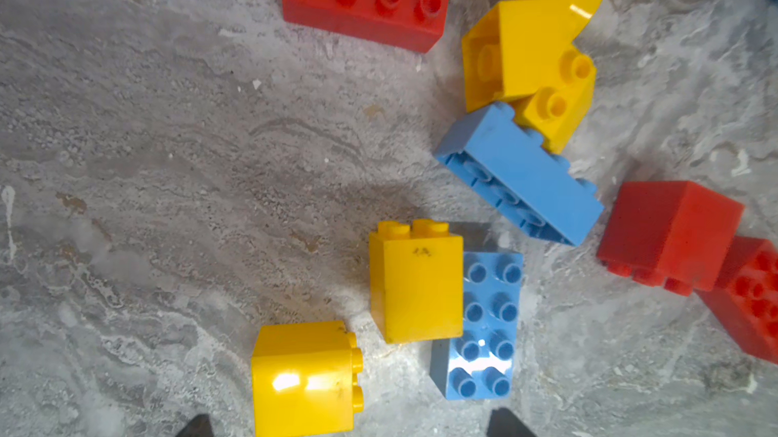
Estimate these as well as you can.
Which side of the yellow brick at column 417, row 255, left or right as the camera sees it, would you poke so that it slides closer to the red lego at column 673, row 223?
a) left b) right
a) left
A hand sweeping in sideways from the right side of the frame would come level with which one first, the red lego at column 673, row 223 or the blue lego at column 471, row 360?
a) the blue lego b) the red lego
b) the red lego
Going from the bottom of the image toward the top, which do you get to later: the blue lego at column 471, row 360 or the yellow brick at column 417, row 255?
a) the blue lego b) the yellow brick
b) the yellow brick
